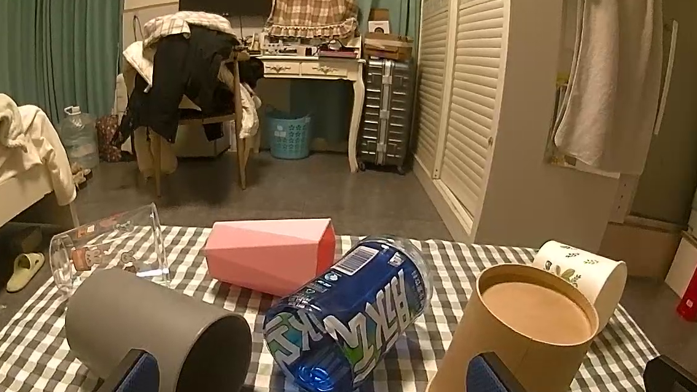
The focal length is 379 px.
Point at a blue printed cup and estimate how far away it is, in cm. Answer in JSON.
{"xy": [350, 317], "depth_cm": 19.6}
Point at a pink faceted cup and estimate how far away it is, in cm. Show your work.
Location: (270, 252)
Endpoints: (269, 219), (271, 294)
Span in the image = √((271 − 269)² + (294 − 219)²) = 75 px
True span ≈ 6.0 cm
Distance from the camera = focal length × true span / span in the image = 379 × 6.0 / 75 = 30.3 cm
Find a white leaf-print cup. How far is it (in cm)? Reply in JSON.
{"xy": [580, 274], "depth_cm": 26.4}
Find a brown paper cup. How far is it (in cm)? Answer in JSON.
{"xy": [516, 354], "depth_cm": 15.2}
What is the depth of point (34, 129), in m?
1.113
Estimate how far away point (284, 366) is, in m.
0.233
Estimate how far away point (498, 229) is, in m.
1.271
